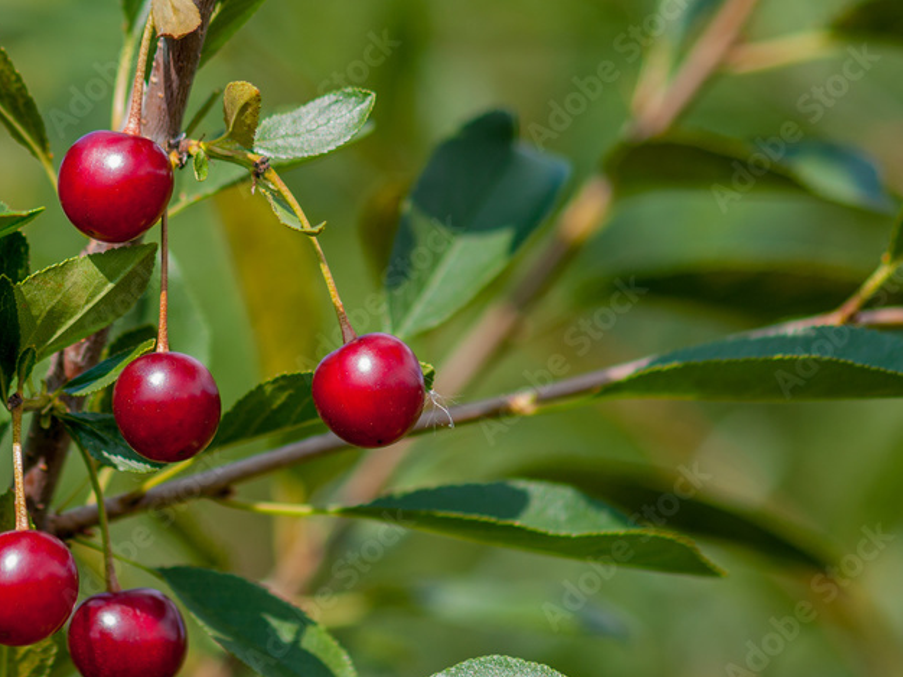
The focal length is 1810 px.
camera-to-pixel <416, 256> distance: 33.1cm.
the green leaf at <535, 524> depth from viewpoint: 28.3cm.
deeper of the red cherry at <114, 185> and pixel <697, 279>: Pixel <697, 279>.
